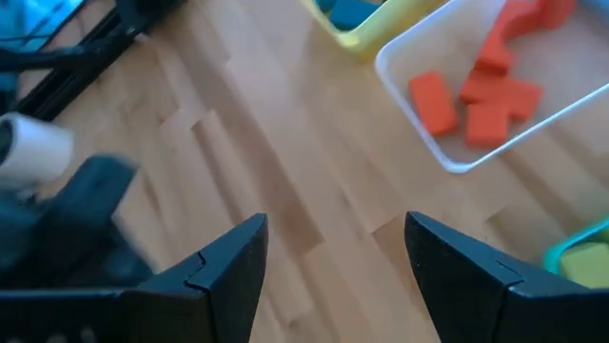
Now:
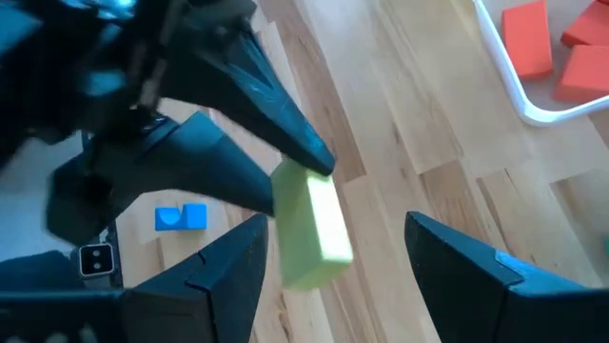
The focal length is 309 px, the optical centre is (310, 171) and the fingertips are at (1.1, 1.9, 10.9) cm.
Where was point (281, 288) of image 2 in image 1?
out of view
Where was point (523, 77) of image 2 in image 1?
[438, 133]
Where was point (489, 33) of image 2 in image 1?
[401, 103]
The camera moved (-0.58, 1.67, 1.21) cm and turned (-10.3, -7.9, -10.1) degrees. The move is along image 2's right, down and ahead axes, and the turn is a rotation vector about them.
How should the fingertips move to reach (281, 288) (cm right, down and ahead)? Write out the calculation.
In image 1: out of view, so can't triangulate
Depth ~ 34.3 cm
Right of the camera = (x - centre x) * depth / focal length = (281 - 310) * 34.3 / 309 = -3.2 cm
Down from the camera = (y - centre y) * depth / focal length = (288 - 171) * 34.3 / 309 = 13.0 cm
From the fingertips = (right, down, depth) - fingertips = (-3.2, 13.0, 34.3) - (1.1, 1.9, 10.9) = (-4.3, 11.1, 23.4) cm
If I closed now, would that point be between the fingertips? no
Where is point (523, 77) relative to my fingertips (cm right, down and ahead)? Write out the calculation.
In image 1: (438, 133)
Lens distortion: small
With the camera's turn undone = (438, 133) rotated by (10.3, 7.9, 10.1) degrees = (507, 100)
Shift in y = 100 - 77 = 23 px
Pixels from centre = 100 - 171 = -71 px
Depth = (focal length * move down - pixels from centre * move ahead) / shift = (309 * 1.67 - (-71) * 1.21) / 23 = (516.03 - (-85.91)) / 23 = 601.94 / 23 = 26.2 cm
Right of the camera ~ 18.3 cm
Down from the camera ~ -8.1 cm
From the fingertips = (right, down, depth) - fingertips = (18.3, -8.1, 26.2) - (1.1, 1.9, 10.9) = (17.2, -10.0, 15.3) cm
If I closed now, would that point be between the fingertips? no
